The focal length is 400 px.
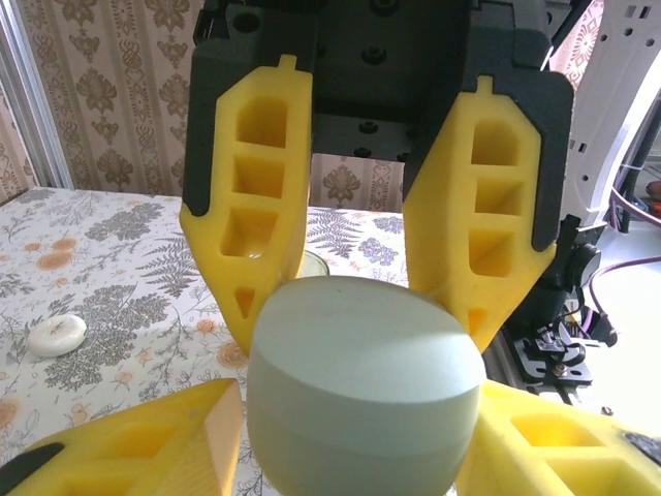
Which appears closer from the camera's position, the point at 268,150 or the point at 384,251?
the point at 268,150

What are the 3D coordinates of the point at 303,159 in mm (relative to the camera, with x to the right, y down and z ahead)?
(-7, -19, 87)

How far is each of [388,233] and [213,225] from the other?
22.16 inches

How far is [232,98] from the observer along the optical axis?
0.085 metres

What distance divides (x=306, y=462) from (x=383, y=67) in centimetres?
9.7

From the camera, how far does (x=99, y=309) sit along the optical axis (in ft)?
1.487

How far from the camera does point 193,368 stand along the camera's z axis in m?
0.392

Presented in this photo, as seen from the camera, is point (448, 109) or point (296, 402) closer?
point (296, 402)

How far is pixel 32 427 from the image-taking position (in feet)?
1.083

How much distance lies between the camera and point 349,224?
2.138ft

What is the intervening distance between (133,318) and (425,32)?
0.443 metres

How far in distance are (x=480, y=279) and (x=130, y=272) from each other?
0.519 m

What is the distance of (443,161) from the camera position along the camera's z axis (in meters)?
0.091

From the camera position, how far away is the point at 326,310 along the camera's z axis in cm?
7.6

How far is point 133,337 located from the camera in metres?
0.420

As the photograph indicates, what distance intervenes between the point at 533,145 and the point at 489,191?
1.4cm

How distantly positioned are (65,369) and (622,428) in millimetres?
446

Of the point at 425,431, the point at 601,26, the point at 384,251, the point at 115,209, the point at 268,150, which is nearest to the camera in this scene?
the point at 425,431

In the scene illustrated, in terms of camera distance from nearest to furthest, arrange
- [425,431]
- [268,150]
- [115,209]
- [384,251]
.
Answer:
1. [425,431]
2. [268,150]
3. [384,251]
4. [115,209]

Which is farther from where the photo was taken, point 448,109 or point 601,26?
point 601,26

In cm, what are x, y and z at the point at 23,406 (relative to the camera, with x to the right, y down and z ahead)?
(-26.9, 13.7, 34.5)

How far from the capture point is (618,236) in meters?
0.678

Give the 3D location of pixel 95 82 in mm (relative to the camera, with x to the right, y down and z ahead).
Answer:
(-397, -277, 663)
